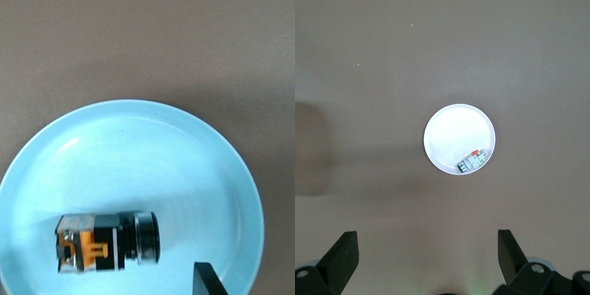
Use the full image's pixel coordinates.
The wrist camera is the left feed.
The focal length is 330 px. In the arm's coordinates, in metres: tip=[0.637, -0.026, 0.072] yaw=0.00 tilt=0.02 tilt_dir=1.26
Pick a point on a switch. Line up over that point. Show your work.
Switch: pixel (106, 242)
Where the gripper would land: (100, 250)
Offset right in the image ≈ 0.004 m
Offset up in the image ≈ 0.006 m
Image right, in the arm's axes = (cos(yaw), sin(yaw)) = (cos(0.00), sin(0.00)) = (1.000, 0.000)
Image up, in the arm's axes = (-sin(yaw), cos(yaw)) = (0.000, 1.000)
Move = offset right × image right + offset up × image up = 0.004 × (1.000, 0.000) + 0.006 × (0.000, 1.000) = (0.004, 0.006) m
Target = tip + move = (0.637, -0.026) + (0.004, 0.006) = (0.641, -0.020) m
Distance to move = √(0.004² + 0.006²) = 0.007 m
Lined up already (within 0.02 m)? 0.007 < 0.02, so yes
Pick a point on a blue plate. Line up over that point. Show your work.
Blue plate: pixel (198, 162)
Where the gripper would land: (100, 250)
Offset right in the image ≈ 0.068 m
Offset up in the image ≈ 0.052 m
Image right, in the arm's axes = (cos(yaw), sin(yaw)) = (cos(0.00), sin(0.00)) = (1.000, 0.000)
Image up, in the arm's axes = (-sin(yaw), cos(yaw)) = (0.000, 1.000)
Move = offset right × image right + offset up × image up = 0.068 × (1.000, 0.000) + 0.052 × (0.000, 1.000) = (0.068, 0.052) m
Target = tip + move = (0.637, -0.026) + (0.068, 0.052) = (0.705, 0.026) m
Distance to move = √(0.068² + 0.052²) = 0.086 m
Lined up already (within 0.02 m)? 0.086 ≥ 0.02, so no
